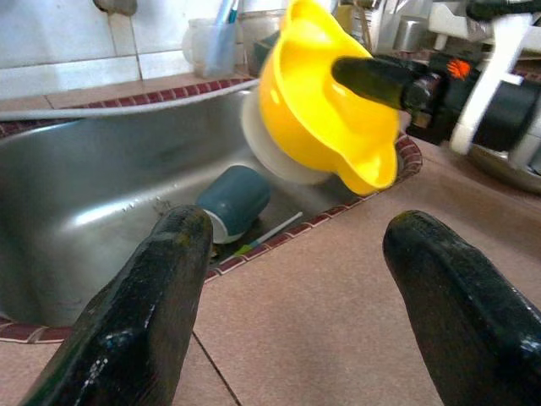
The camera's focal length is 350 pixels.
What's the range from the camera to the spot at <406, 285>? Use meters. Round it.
The depth is 0.09m.
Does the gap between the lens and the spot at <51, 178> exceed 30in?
No
